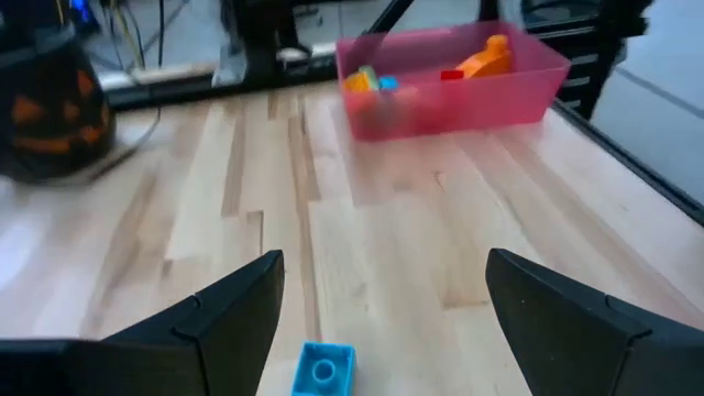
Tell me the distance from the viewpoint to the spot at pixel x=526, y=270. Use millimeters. 89 mm
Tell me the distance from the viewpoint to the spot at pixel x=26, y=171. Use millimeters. 389 mm
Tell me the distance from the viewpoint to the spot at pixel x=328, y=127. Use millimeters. 456 mm
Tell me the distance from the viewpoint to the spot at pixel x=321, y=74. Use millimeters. 557 mm
